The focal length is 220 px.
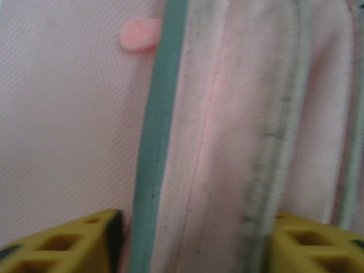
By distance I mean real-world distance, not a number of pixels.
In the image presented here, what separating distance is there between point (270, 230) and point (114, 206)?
0.216ft

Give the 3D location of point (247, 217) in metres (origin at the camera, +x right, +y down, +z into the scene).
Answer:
(0.022, 0.027, 0.074)

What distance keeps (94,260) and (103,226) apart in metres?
0.011

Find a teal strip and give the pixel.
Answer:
(153, 142)

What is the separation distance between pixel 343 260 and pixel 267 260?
0.071 feet

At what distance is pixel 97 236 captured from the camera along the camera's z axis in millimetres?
70

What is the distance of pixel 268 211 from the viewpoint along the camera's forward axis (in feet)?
0.236

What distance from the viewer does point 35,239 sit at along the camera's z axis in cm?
6.8

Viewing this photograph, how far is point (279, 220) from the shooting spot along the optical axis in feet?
0.246

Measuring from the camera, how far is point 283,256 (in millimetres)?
61

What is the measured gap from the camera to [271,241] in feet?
0.224

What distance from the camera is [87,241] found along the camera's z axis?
66 millimetres

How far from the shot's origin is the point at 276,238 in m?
0.066

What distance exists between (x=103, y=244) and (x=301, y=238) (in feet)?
0.215

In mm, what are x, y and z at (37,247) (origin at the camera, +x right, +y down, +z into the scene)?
(-42, 32, 64)
